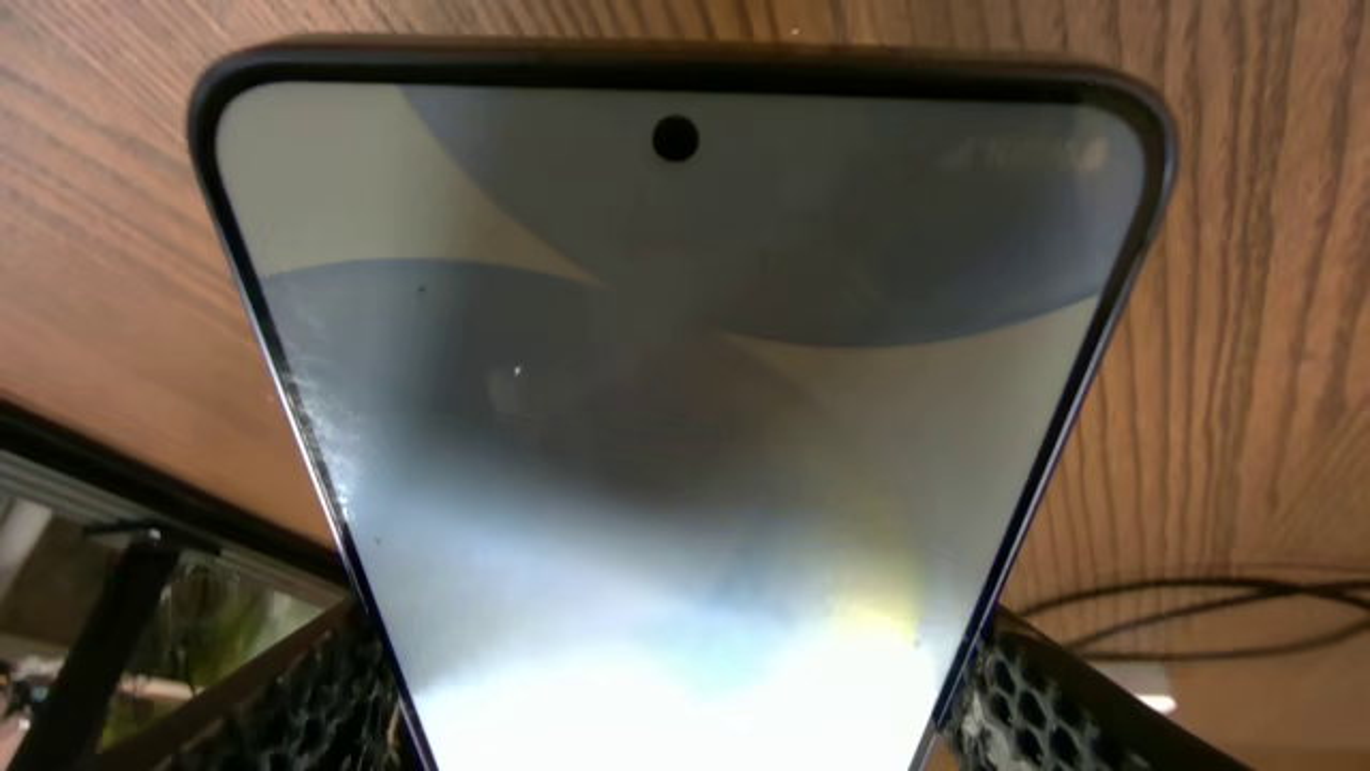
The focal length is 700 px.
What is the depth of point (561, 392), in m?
0.068
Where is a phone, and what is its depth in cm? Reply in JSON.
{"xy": [681, 296], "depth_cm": 6.2}
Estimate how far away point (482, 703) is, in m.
0.094
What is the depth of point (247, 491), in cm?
36.0
